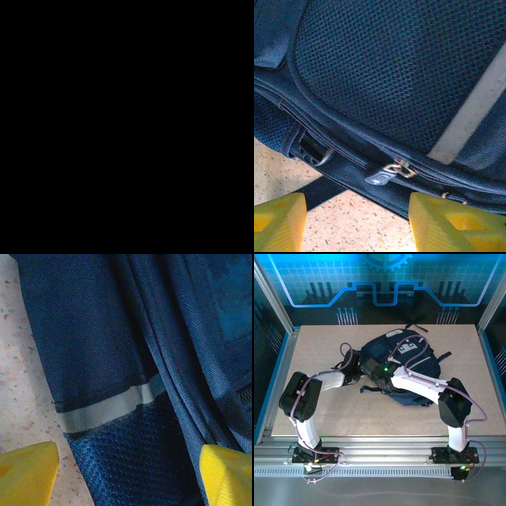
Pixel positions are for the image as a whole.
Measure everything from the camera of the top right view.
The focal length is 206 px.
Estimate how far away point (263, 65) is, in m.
0.147
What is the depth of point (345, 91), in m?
0.119
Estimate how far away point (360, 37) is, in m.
0.112
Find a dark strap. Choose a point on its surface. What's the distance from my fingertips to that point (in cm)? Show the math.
Where the fingertips would meet: pixel (357, 204), depth ≈ 9.3 cm
Dark strap: pixel (320, 189), depth ≈ 21.2 cm
Forward = object depth − fingertip depth = 21.2 − 9.3 = 11.9 cm
Right of the fingertips ≈ -3.7 cm
Down from the fingertips ≈ 2.9 cm
Distance = √(forward² + right² + down²) = √(11.9² + (-3.7)² + 2.9²) = 12.8 cm
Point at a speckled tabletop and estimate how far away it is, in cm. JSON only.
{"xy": [264, 173], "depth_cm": 22.9}
